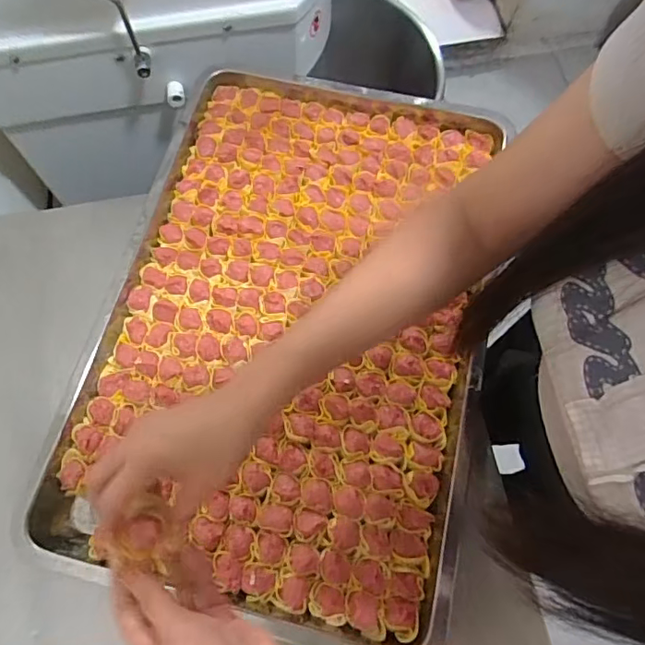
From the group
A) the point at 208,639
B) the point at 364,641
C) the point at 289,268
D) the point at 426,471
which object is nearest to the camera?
the point at 208,639

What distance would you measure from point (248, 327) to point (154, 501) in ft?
0.743

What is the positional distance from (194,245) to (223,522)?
0.292 metres

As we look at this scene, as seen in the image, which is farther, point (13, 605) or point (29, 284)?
point (29, 284)

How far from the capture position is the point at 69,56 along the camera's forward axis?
64.2 centimetres

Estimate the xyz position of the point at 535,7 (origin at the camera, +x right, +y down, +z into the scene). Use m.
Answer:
(0.599, -0.887, 1.488)

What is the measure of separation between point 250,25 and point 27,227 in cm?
36.9

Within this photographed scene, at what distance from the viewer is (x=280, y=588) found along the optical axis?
45.9 centimetres

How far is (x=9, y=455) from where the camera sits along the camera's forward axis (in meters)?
0.530

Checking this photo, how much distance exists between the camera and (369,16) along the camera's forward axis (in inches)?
42.54

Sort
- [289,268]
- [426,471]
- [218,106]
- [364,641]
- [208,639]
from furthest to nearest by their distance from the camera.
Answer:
[218,106]
[289,268]
[426,471]
[364,641]
[208,639]

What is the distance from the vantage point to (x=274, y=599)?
45.7cm

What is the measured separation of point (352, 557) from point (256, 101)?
1.721ft

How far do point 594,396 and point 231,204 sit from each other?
0.447 meters

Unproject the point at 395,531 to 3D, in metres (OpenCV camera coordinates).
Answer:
(0.066, 0.192, 0.481)

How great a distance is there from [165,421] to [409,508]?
26.0cm

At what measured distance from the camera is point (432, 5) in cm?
159.9

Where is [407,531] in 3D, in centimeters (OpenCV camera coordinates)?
(7.7, 19.2, 48.2)

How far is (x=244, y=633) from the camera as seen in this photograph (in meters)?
0.325

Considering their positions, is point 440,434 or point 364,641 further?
point 440,434

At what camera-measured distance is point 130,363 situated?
0.524 m

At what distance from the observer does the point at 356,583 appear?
459mm

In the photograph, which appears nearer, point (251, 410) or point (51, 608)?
point (251, 410)
